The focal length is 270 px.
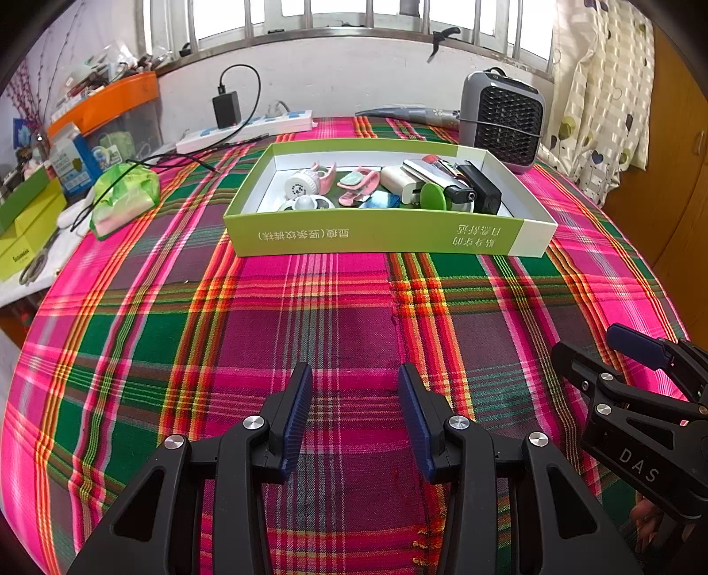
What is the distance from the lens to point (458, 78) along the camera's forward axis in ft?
1.573

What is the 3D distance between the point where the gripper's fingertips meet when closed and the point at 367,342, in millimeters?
18

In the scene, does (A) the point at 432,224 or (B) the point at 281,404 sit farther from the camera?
(A) the point at 432,224

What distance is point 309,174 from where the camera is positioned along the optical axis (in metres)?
0.204

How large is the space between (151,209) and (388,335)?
30.2cm

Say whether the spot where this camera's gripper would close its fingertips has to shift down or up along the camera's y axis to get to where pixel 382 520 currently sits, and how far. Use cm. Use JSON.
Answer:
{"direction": "down", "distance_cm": 5.5}

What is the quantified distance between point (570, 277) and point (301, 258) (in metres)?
0.214

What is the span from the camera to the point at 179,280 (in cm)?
16.9

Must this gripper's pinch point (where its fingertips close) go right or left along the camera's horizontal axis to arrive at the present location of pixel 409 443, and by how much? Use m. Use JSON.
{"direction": "right", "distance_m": 0.025}

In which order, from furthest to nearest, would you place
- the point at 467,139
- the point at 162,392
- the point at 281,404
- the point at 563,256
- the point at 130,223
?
1. the point at 467,139
2. the point at 130,223
3. the point at 563,256
4. the point at 162,392
5. the point at 281,404

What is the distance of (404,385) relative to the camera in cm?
10.5

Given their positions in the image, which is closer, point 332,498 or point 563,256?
point 332,498

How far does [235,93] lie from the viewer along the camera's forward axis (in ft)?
1.123

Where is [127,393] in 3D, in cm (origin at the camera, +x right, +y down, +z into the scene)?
(-13.3, 5.5, 11.3)

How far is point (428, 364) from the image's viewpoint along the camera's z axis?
131 mm

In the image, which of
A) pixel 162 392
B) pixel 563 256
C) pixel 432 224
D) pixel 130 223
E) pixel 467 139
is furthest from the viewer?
pixel 467 139

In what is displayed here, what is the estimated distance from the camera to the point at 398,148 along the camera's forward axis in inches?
9.95

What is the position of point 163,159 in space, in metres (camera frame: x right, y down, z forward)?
(-0.362, -0.271, 0.377)

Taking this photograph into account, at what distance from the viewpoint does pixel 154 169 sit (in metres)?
0.349

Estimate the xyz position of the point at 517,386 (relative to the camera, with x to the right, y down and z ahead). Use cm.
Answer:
(8.7, 4.5, 12.0)

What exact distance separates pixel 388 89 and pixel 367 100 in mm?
61

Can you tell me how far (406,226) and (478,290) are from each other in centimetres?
6.1

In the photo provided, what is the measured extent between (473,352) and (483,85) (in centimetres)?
30.1

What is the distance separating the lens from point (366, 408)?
117 millimetres

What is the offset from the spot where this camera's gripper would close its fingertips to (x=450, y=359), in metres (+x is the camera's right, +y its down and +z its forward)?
(0.050, -0.005, 0.002)

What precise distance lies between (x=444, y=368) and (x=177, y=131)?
776mm

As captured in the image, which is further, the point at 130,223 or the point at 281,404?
the point at 130,223
